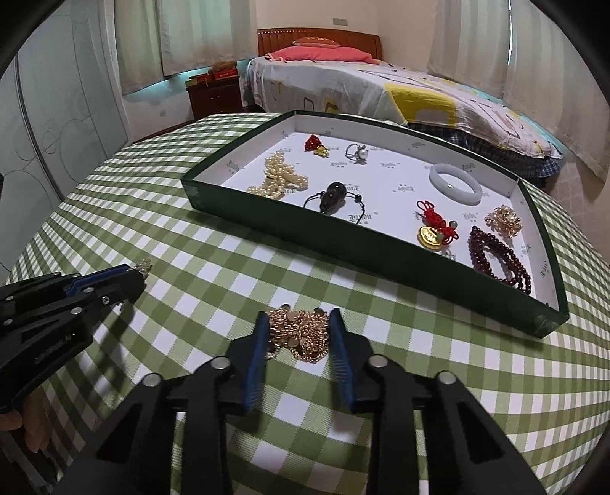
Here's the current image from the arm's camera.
- Which is at a greater distance from the camera, point x=198, y=110 or point x=241, y=319?
- Point x=198, y=110
- How far does the camera sit from point x=212, y=345? No need to be exact.
- 12cm
- Which one's further back, point x=131, y=355 or point x=483, y=215?
- Point x=483, y=215
- which one closer to camera, point x=440, y=214 or point x=306, y=450?
- Point x=306, y=450
- Point x=440, y=214 is how far from point x=198, y=110? No need to be exact.
- 213cm
- Tell me how far it is between point x=131, y=355 and point x=212, y=345. No need to be exact.
- 6cm
